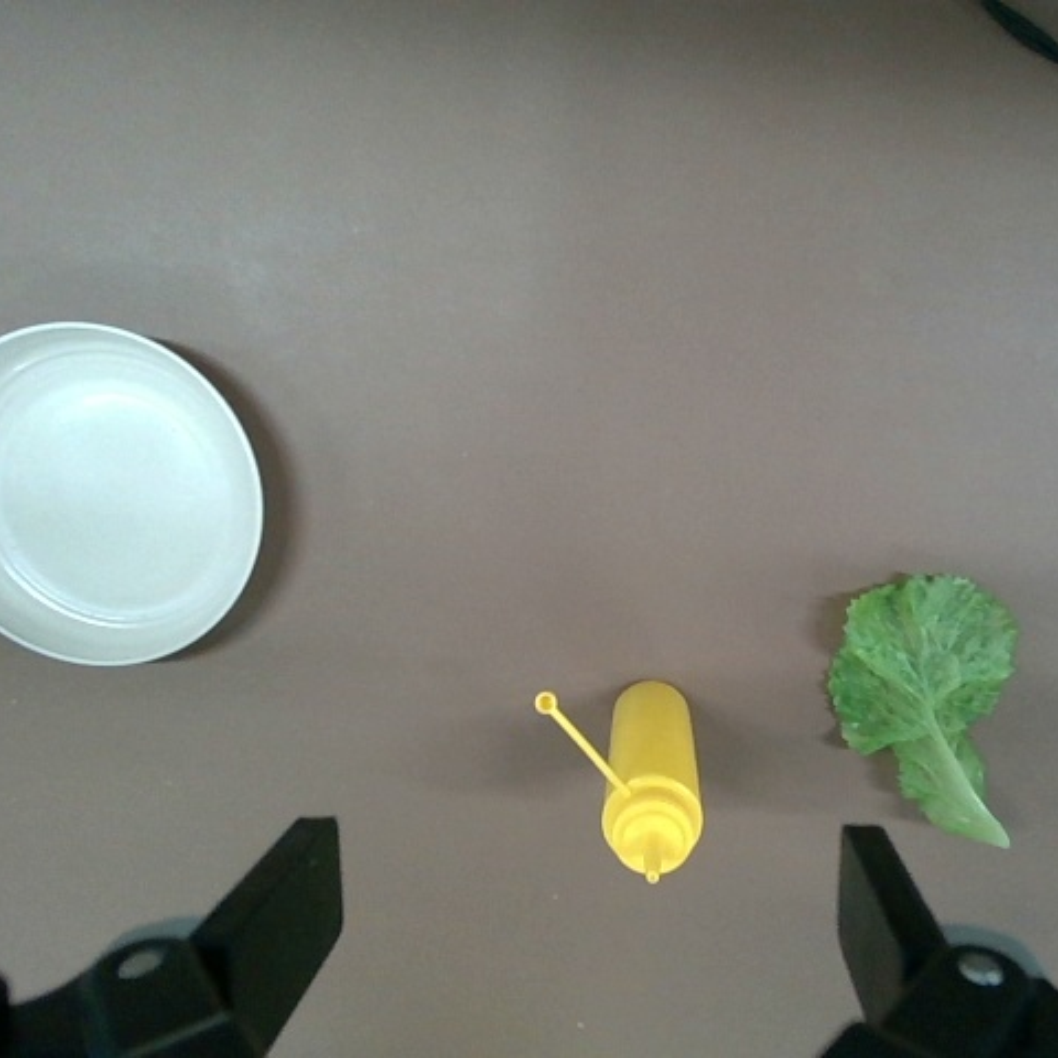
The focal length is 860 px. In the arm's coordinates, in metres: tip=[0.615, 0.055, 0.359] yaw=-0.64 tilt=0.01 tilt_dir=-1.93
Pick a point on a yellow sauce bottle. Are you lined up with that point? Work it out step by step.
Yellow sauce bottle: pixel (651, 770)
Going straight down, the gripper lands at: (627, 554)
Offset right in the image: about 0.012 m
Offset up in the image: about -0.086 m
Image right, in the arm's axes = (cos(yaw), sin(yaw)) = (cos(-0.64), sin(-0.64)) = (0.802, -0.597)
Image up, in the arm's axes = (-sin(yaw), cos(yaw)) = (0.597, 0.802)
Move = offset right * image right + offset up * image up = 0.012 * (0.802, -0.597) + (-0.086) * (0.597, 0.802) = (-0.042, -0.076) m
New position = tip + move = (0.615, 0.055) + (-0.042, -0.076) = (0.573, -0.021) m
Distance to move = sqrt((-0.042)^2 + (-0.076)^2) = 0.087 m
Lined up (within 0.02 m)? 0.087 >= 0.02, so no
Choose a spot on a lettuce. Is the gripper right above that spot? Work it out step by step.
Lettuce: pixel (924, 662)
Going straight down, the gripper lands at: (627, 554)
Offset right in the image: about 0.178 m
Offset up in the image: about -0.065 m
Image right, in the arm's axes = (cos(yaw), sin(yaw)) = (cos(-0.64), sin(-0.64)) = (0.802, -0.597)
Image up, in the arm's axes = (-sin(yaw), cos(yaw)) = (0.597, 0.802)
Move = offset right * image right + offset up * image up = 0.178 * (0.802, -0.597) + (-0.065) * (0.597, 0.802) = (0.104, -0.158) m
New position = tip + move = (0.615, 0.055) + (0.104, -0.158) = (0.719, -0.103) m
Distance to move = sqrt(0.104^2 + (-0.158)^2) = 0.189 m
Lined up (within 0.02 m)? 0.189 >= 0.02, so no
